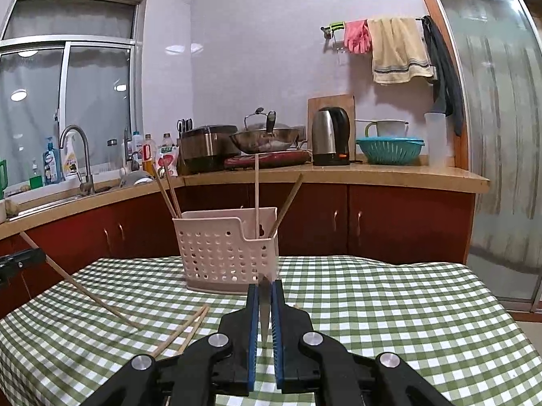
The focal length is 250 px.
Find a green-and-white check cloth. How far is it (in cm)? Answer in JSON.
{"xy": [343, 291], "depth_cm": 41.6}
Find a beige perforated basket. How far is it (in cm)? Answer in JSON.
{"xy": [224, 257], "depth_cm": 42.7}
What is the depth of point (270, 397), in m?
0.223
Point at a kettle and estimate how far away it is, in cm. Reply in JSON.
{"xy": [330, 129], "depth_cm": 84.9}
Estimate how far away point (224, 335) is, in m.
0.076
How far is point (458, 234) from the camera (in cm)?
51.7
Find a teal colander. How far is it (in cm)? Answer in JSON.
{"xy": [382, 151], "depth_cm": 83.6}
